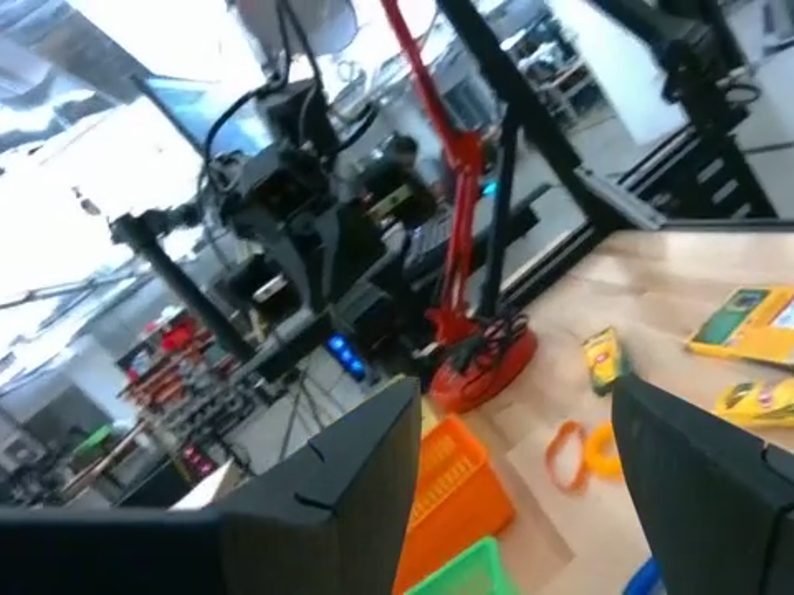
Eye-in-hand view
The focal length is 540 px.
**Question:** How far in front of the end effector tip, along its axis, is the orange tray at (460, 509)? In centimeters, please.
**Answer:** Approximately 20.8cm.

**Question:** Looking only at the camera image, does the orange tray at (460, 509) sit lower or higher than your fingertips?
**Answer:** The orange tray at (460, 509) is lower in the camera image.

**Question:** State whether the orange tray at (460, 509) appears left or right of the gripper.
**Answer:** From what I can see, left.

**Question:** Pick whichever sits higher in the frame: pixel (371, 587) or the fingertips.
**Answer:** In the frame, the fingertips appear higher than pixel (371, 587).

